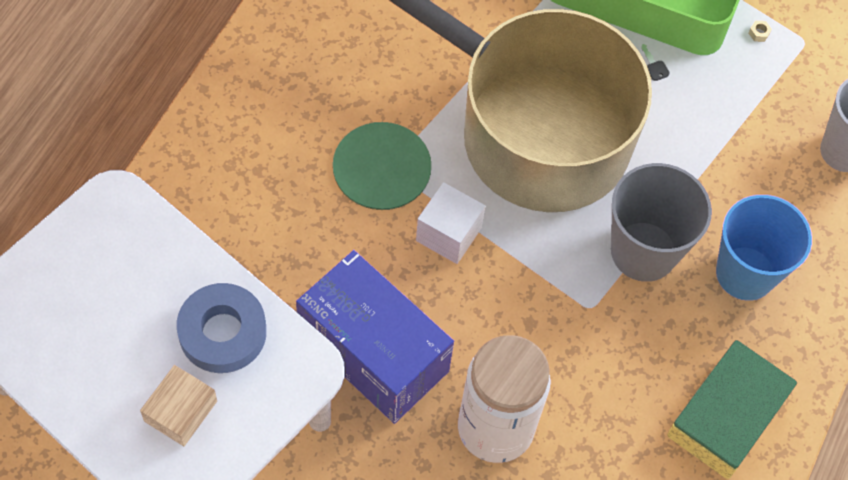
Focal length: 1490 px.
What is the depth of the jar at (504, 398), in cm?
121.1
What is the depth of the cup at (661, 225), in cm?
138.5
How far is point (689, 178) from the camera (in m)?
1.340
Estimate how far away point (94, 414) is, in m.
1.163
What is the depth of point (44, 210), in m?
1.568
